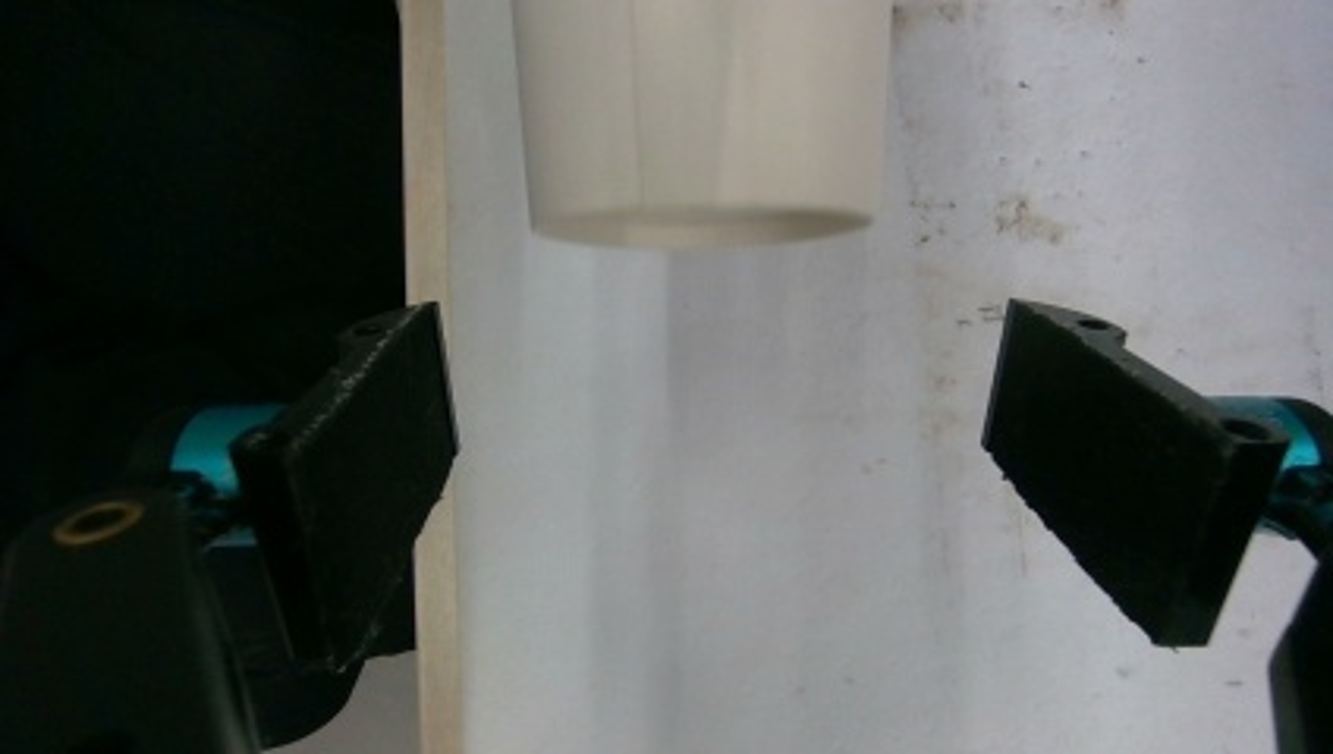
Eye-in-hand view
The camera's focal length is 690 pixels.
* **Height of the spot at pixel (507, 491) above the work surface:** 0.00m
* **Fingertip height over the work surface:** 0.09m
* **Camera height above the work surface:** 0.20m
